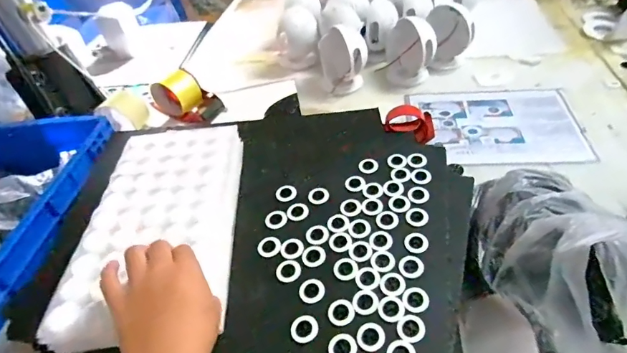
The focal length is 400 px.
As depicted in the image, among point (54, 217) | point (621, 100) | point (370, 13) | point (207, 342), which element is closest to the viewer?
point (207, 342)

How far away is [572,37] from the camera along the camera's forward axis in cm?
91.4

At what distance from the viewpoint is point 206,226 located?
507mm

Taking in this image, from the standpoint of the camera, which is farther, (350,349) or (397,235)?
(397,235)

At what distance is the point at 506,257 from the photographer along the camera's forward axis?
44.7cm

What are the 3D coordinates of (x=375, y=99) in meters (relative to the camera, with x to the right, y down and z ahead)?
(0.131, -0.162, 0.821)

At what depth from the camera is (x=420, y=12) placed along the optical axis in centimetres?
92.6

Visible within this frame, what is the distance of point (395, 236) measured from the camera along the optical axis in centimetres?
50.2

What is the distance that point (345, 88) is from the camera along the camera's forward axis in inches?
33.81

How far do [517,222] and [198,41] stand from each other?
3.434 feet

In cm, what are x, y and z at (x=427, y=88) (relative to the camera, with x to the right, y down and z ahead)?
(24.5, -18.8, 82.6)

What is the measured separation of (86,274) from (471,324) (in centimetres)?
43.8

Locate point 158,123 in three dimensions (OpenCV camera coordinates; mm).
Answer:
(-317, -111, 842)

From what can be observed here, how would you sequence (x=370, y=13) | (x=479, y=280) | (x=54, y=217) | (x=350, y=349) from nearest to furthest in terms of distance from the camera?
(x=350, y=349) → (x=479, y=280) → (x=54, y=217) → (x=370, y=13)

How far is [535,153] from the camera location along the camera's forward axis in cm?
66.6

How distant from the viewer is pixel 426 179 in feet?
1.83

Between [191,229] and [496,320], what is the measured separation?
373 millimetres

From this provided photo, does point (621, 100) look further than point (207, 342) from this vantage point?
Yes

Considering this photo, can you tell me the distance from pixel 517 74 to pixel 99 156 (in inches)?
33.11

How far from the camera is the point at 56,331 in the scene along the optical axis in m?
0.42

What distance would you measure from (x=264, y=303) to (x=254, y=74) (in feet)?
2.21

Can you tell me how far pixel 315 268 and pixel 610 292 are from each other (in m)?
0.34

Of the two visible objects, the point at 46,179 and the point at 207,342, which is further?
the point at 46,179
